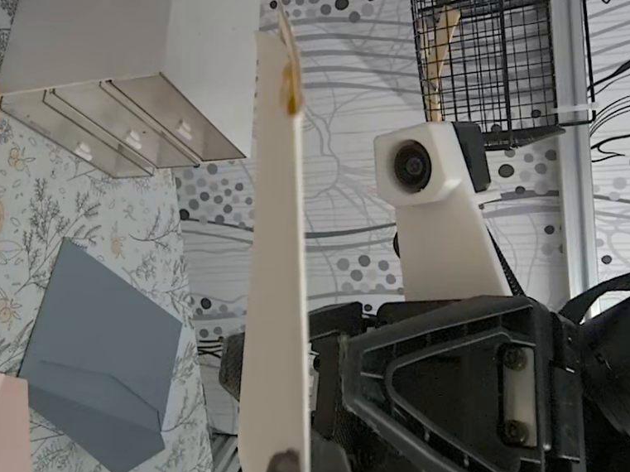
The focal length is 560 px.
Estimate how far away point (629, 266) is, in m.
0.59
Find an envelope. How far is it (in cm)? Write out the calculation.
Location: (103, 343)
Edges: (54, 424), (147, 298)
Apparent span = √((147 - 54)² + (424 - 298)²) = 157 px
True span ≈ 14.5 cm
Distance from the camera = focal length × true span / apparent span = 560 × 14.5 / 157 = 51.7 cm
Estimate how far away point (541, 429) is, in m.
0.17
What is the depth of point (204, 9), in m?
0.45
